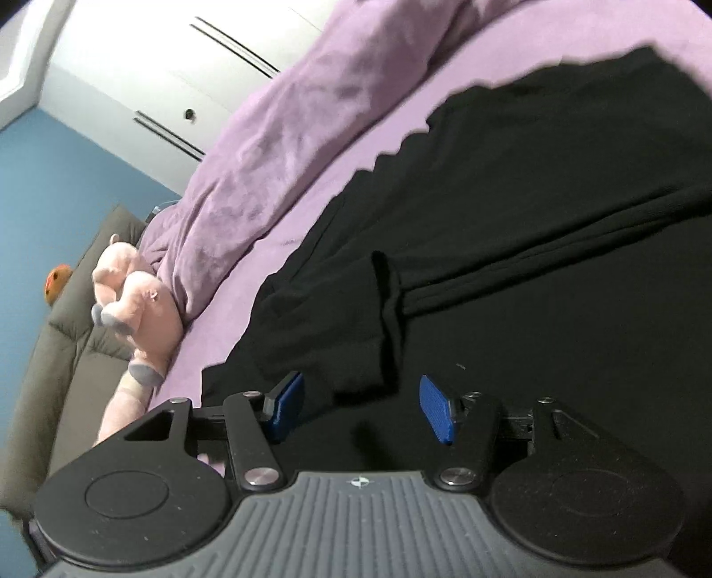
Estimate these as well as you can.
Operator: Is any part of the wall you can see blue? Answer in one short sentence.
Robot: Yes, part of the wall is blue.
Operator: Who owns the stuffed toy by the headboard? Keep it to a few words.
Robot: Can't tell from the photo.
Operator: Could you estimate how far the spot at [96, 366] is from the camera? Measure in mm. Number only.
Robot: 1086
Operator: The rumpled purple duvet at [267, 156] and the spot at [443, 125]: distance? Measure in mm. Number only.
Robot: 349
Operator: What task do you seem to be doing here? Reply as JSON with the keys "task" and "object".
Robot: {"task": "folding or handling clothing on a bed", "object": "dark garment"}
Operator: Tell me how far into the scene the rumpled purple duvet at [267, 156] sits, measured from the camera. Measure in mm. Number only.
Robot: 501
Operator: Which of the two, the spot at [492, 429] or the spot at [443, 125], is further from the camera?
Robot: spot at [443, 125]
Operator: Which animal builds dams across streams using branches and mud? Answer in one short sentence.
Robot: Beavers build dams from branches and mud.
